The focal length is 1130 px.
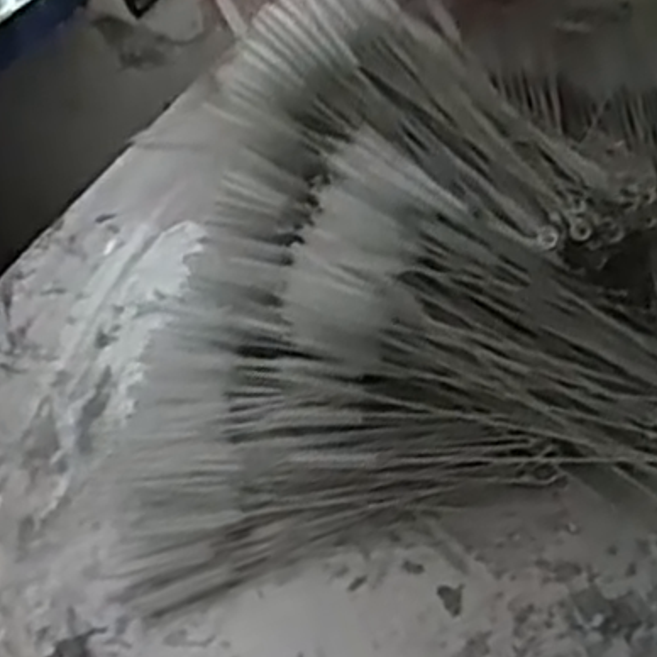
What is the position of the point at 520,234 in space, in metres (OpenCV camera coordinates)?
(0.112, -0.054, 0.662)

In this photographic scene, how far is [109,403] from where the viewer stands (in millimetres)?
691

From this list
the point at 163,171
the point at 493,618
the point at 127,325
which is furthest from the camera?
the point at 163,171

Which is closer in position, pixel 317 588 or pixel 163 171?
pixel 317 588

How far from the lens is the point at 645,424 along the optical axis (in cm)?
63.2

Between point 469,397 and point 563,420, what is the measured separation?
5.4 centimetres

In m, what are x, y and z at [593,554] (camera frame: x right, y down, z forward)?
(0.144, 0.123, 0.606)

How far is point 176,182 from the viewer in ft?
2.643

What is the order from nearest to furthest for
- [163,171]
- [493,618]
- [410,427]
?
[493,618], [410,427], [163,171]

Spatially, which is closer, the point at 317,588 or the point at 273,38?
the point at 317,588

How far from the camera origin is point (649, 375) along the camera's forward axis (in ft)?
2.106

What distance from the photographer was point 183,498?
0.624 m

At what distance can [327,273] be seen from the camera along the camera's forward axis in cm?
63.4

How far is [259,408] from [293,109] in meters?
0.185

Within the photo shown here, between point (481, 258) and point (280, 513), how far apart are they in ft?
0.617

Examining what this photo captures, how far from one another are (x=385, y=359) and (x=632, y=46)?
293 millimetres

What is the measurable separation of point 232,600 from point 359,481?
0.307ft

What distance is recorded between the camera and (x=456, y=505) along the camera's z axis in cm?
62.1

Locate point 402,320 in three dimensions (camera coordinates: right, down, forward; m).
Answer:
(0.041, -0.004, 0.632)

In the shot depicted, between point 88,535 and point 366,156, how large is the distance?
267 mm

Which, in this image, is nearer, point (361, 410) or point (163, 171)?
point (361, 410)

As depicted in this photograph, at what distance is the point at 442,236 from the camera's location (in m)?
0.656

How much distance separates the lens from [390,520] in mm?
623
